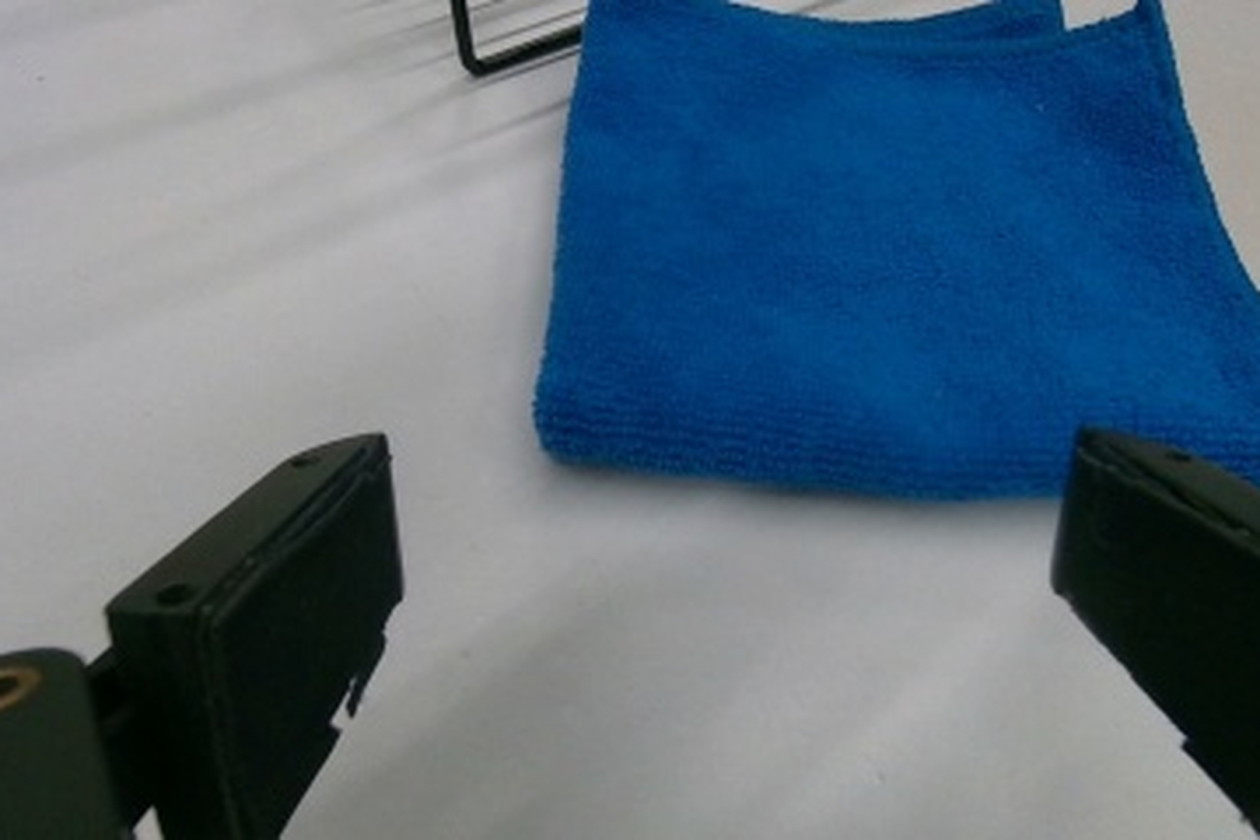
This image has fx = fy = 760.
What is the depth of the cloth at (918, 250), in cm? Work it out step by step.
Real size ≈ 15.5 cm
Edge pixels: (558, 250), (1233, 250)
Size in pixels = 1233 - 558 = 675 px
Depth = focal length · real size / size in pixels = 760 · 15.5 / 675 = 17.5 cm
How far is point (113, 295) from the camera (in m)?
0.169
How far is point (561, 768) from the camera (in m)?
0.122
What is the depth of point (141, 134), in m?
0.199
